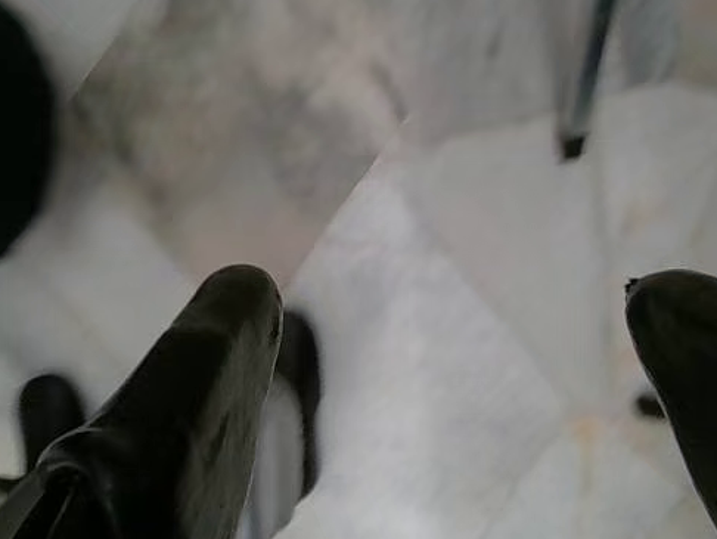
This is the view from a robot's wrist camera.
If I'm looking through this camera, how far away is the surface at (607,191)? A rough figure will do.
The surface at (607,191) sits about 60 cm away.
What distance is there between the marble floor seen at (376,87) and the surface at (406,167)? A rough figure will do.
My estimate is 9 cm.
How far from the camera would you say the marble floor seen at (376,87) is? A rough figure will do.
That's 61 cm.
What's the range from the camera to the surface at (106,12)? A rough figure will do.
61 cm or so.
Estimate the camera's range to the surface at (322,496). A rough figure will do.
Approximately 62 cm.
